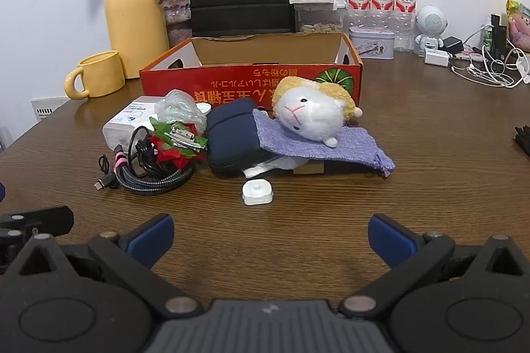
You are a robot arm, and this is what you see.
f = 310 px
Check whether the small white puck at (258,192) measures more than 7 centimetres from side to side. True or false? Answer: False.
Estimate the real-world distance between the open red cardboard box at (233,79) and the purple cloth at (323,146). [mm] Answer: Approx. 182 millimetres.
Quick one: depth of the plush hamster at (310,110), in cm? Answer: Approx. 28.6 centimetres.
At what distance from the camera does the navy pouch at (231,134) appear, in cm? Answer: Approx. 31.5 centimetres.
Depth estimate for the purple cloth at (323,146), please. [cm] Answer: Approx. 29.8 centimetres.
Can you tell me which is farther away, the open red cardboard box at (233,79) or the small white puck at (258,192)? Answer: The open red cardboard box.
